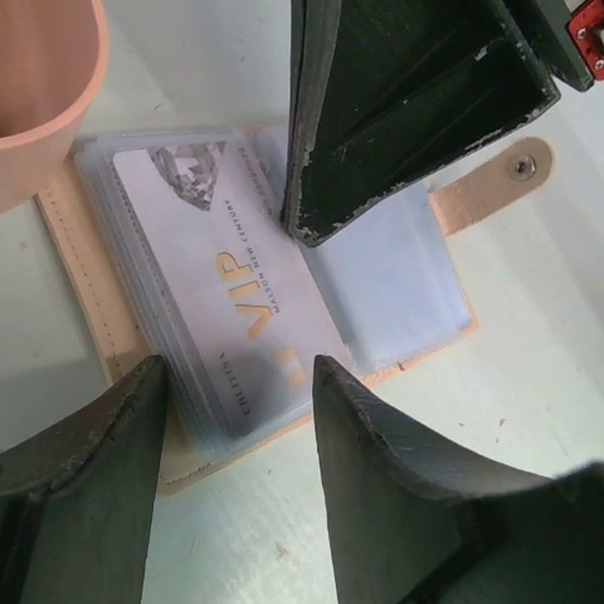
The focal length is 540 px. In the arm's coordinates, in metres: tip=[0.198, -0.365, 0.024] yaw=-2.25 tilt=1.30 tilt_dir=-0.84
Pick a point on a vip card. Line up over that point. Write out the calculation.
Vip card: at (224, 283)
Where the gripper would land: (233, 371)
Gap right in the picture: about -0.004 m
Gap up in the picture: about 0.025 m
Picture right, in the arm's axes = (cos(yaw), sin(yaw)) = (cos(-2.25), sin(-2.25)) = (-0.628, -0.778)
Picture up, in the arm's axes = (-sin(yaw), cos(yaw)) = (0.778, -0.628)
Move = gap right * picture right + gap up * picture up = -0.004 * (-0.628, -0.778) + 0.025 * (0.778, -0.628) = (0.022, -0.013) m
Target = tip + move = (0.198, -0.365) + (0.022, -0.013) = (0.220, -0.378) m
Length of the move = sqrt(0.022^2 + (-0.013)^2) = 0.026 m
Lined up before moving (within 0.02 m)? 0.026 >= 0.02, so no
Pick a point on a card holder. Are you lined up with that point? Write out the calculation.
Card holder: at (86, 283)
Where the gripper would land: (233, 371)
Gap right in the picture: about -0.040 m
Gap up in the picture: about 0.023 m
Picture right, in the arm's axes = (cos(yaw), sin(yaw)) = (cos(-2.25), sin(-2.25)) = (-0.628, -0.778)
Picture up, in the arm's axes = (-sin(yaw), cos(yaw)) = (0.778, -0.628)
Move = gap right * picture right + gap up * picture up = -0.040 * (-0.628, -0.778) + 0.023 * (0.778, -0.628) = (0.043, 0.017) m
Target = tip + move = (0.198, -0.365) + (0.043, 0.017) = (0.241, -0.348) m
Length of the move = sqrt(0.043^2 + 0.017^2) = 0.046 m
Lined up (within 0.02 m)? 0.046 >= 0.02, so no
